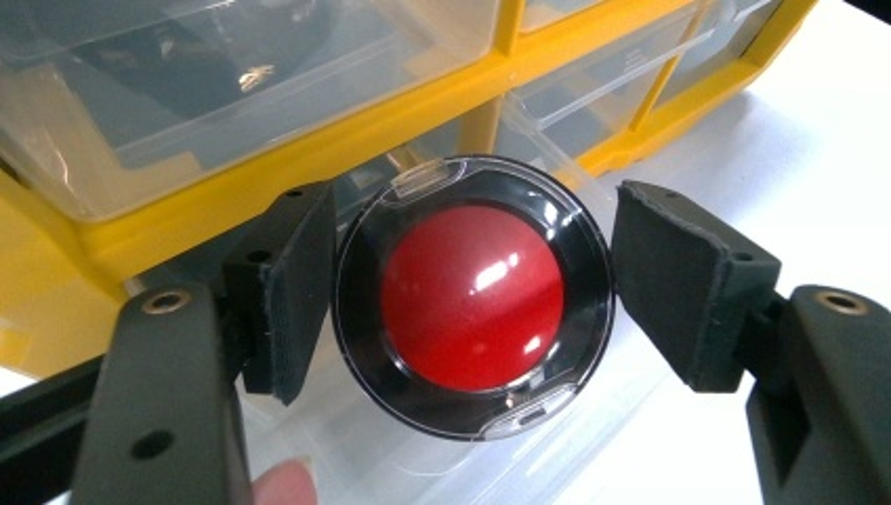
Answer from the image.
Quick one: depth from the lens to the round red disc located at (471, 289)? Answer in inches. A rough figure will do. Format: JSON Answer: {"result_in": 3}
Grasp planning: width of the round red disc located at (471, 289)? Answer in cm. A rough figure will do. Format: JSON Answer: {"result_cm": 4}
